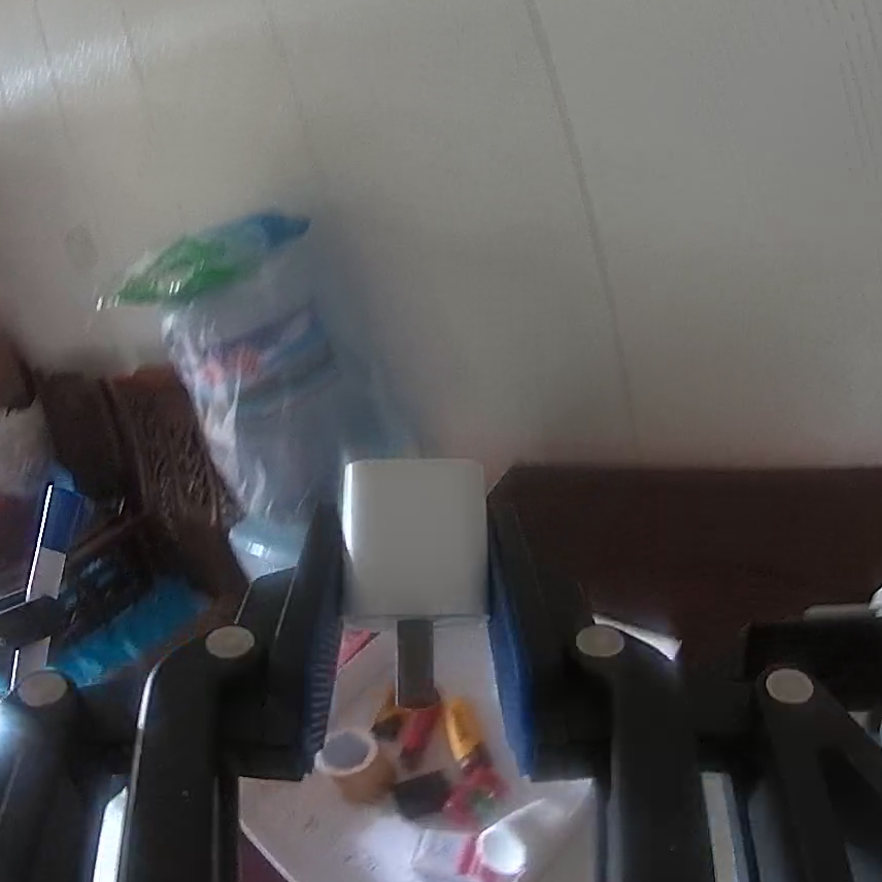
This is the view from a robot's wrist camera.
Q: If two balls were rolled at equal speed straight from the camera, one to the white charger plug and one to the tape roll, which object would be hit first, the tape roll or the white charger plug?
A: the white charger plug
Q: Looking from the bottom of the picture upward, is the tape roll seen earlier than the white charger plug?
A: yes
